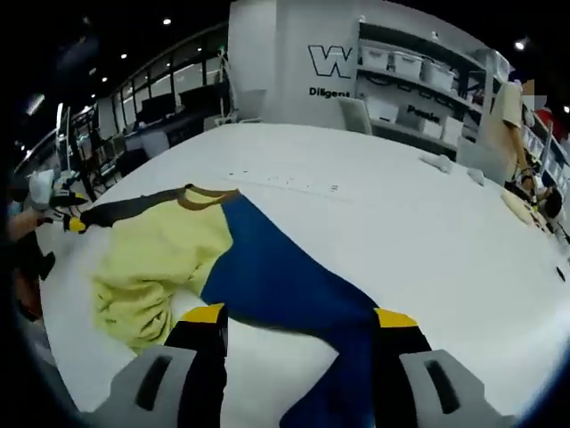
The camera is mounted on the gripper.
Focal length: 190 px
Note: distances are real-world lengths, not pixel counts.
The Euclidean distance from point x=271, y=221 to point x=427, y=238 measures 10.1 inches.
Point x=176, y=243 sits 9.1 inches from the camera.
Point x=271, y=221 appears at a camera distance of 10.8 inches.
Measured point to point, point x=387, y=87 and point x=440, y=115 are 31.2 inches apart.
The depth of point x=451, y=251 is 9.2 inches.
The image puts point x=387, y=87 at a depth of 65.9 inches.
